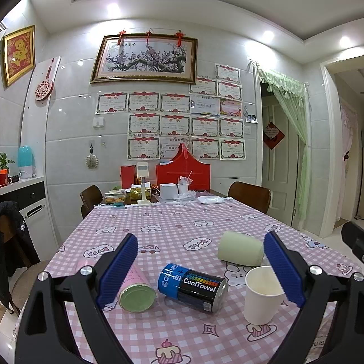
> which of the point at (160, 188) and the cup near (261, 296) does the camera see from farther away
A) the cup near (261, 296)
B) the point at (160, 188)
B) the point at (160, 188)
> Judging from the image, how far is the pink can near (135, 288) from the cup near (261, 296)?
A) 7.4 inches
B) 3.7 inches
A) 7.4 inches
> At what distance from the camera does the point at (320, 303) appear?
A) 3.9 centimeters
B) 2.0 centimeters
A) 3.9 centimeters
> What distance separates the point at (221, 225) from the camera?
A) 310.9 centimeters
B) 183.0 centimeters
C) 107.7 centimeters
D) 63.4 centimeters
D) 63.4 centimeters
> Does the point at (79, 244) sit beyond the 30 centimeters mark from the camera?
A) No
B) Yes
B) Yes
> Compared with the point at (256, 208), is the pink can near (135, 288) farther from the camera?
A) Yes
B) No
B) No
